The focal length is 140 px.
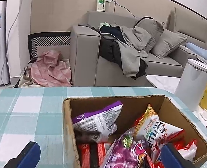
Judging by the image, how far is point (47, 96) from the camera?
0.432 m

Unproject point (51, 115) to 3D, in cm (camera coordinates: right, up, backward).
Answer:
(-13.8, -8.1, -36.0)

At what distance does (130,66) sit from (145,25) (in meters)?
0.741

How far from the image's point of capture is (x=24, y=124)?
31.1cm

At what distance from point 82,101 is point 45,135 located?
5.31 inches

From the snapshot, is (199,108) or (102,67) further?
(102,67)

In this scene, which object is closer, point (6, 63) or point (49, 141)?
point (49, 141)

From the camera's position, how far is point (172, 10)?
2218 mm

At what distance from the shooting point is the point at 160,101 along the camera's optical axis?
0.306m

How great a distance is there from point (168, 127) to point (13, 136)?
1.073ft

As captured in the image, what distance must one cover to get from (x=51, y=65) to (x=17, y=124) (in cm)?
160.3

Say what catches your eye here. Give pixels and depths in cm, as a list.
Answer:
- white bin (193, 81): 63.8 cm
- open cardboard box (71, 142): 16.5 cm
- purple candy pack (123, 156): 18.5 cm
- sofa (85, 57): 131.9 cm
- checked cloth (10, 123): 30.1 cm
- white-and-red bag (153, 128): 23.7 cm

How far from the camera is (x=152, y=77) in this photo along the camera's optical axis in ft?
3.535

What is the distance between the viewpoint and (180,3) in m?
2.182

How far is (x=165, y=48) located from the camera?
1786 millimetres

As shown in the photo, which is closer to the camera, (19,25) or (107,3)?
(19,25)

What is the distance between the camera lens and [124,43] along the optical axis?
148.4cm

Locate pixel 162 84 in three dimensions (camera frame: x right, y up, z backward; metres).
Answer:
(0.413, 0.003, -0.959)
